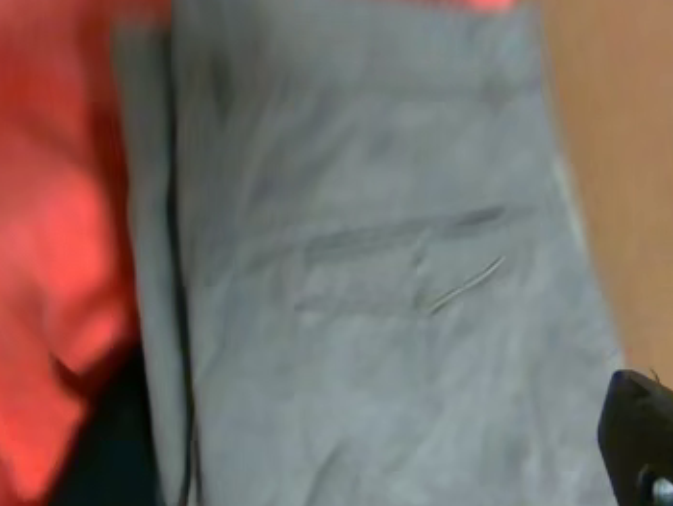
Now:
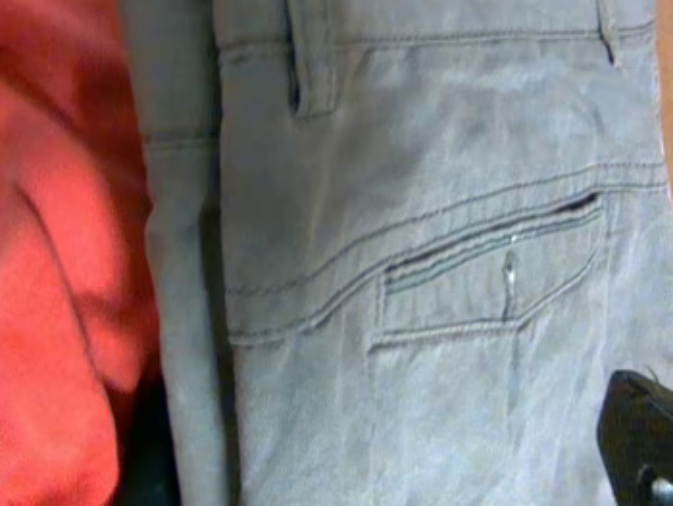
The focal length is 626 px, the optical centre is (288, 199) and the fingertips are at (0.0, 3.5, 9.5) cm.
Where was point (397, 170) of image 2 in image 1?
[310, 174]
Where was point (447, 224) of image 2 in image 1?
[357, 220]
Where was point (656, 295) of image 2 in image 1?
[566, 303]
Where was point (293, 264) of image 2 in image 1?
[227, 227]
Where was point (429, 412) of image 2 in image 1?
[352, 369]
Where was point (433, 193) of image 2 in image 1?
[343, 195]
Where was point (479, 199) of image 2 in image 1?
[385, 204]
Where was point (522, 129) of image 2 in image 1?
[419, 157]
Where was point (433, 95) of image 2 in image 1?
[339, 126]
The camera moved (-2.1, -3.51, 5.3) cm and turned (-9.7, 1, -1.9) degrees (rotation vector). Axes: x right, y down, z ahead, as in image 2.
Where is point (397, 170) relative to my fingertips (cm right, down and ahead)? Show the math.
In image 1: (310, 174)
Lens distortion: small
Without the rotation = (310, 174) rotated by (9.7, -1, 1.9) degrees = (302, 67)
Parallax in y = 67 - 170 = -103 px
Pixels from centre = 67 - 199 = -132 px
Depth = (focal length × move down - pixels from centre × move ahead) / parallax = (626 × (-3.51) - (-132) × 5.3) / (-103) = (-2197.26 - (-699.6)) / (-103) = -1497.66 / (-103) = 14.5 cm
Right of the camera = (x - centre x) × depth / focal length = (397 - 288) × 14.5 / 626 = 2.5 cm
Down from the camera = (y - centre y) × depth / focal length = (170 - 199) × 14.5 / 626 = -0.7 cm
Offset = (right, down, depth) - fingertips = (2.5, -0.7, 14.5) - (0.0, 3.5, 9.5) = (2.5, -4.2, 5.0) cm
Would closing now pinch that exact spot? no
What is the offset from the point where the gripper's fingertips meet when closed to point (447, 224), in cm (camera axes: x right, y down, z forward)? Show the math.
In image 1: (357, 220)
Lens distortion: small
Without the rotation = (357, 220) rotated by (9.7, -1, 1.9) degrees = (348, 116)
Parallax in y = 116 - 224 = -108 px
Pixels from centre = 116 - 199 = -83 px
Depth = (focal length × move down - pixels from centre × move ahead) / parallax = (626 × (-3.51) - (-83) × 5.3) / (-108) = (-2197.26 - (-439.9)) / (-108) = -1757.36 / (-108) = 16.3 cm
Right of the camera = (x - centre x) × depth / focal length = (447 - 288) × 16.3 / 626 = 4.1 cm
Down from the camera = (y - centre y) × depth / focal length = (224 - 199) × 16.3 / 626 = 0.7 cm
Offset = (right, down, depth) - fingertips = (4.1, 0.7, 16.3) - (0.0, 3.5, 9.5) = (4.1, -2.8, 6.8) cm
Would closing now pinch that exact spot? no
